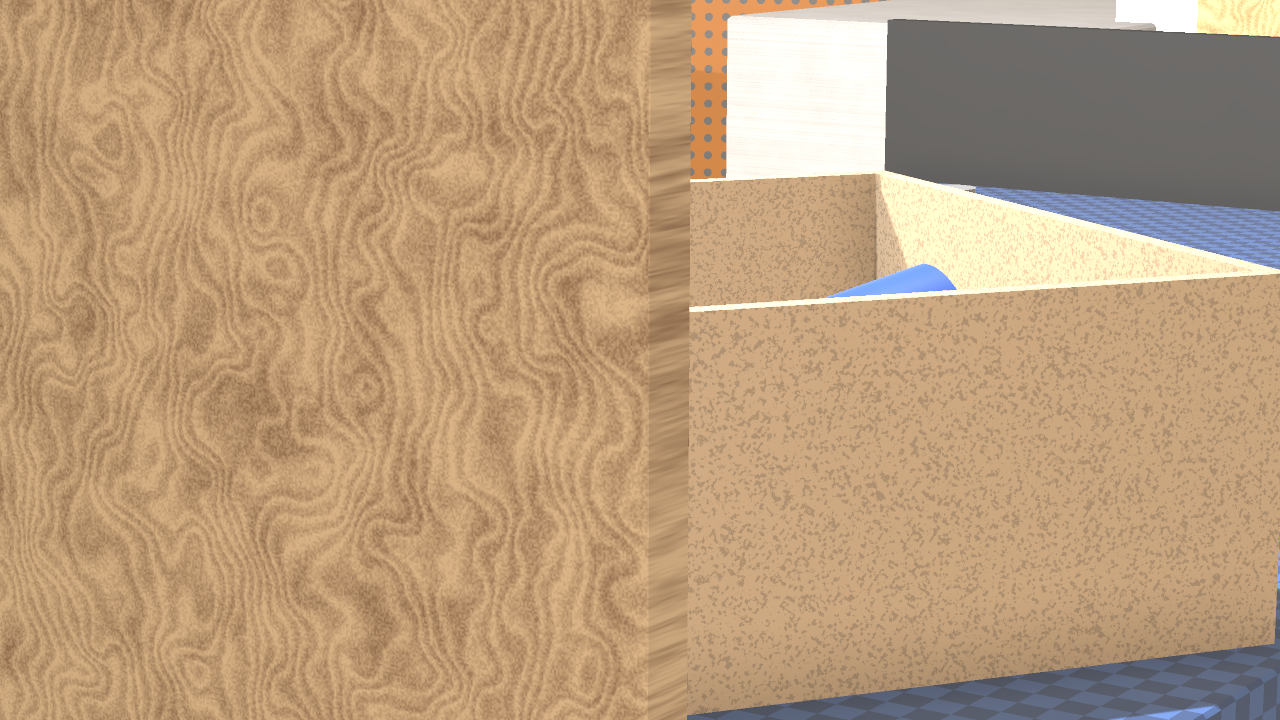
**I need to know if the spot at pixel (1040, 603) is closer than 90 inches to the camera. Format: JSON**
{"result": true}

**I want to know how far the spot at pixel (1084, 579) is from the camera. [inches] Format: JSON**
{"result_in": 48.4}

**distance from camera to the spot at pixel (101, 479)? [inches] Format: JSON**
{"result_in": 35.9}

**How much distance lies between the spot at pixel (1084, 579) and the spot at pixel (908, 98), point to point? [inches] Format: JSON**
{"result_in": 68.2}

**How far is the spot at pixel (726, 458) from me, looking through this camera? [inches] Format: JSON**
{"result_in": 45.4}

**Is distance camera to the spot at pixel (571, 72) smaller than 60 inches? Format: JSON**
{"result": true}

